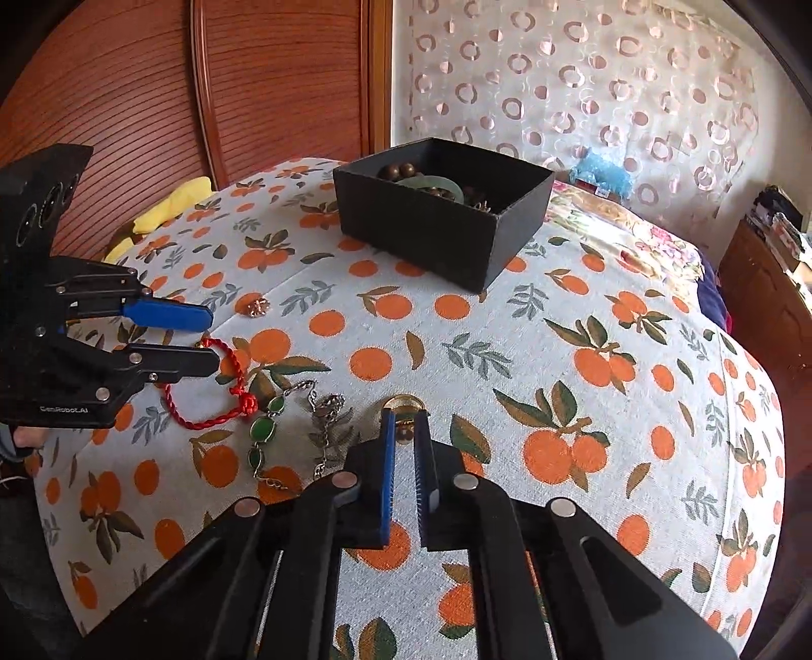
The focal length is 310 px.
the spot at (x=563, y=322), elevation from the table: 0 millimeters
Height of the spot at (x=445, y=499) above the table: 49 millimeters
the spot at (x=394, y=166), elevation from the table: 42 millimeters
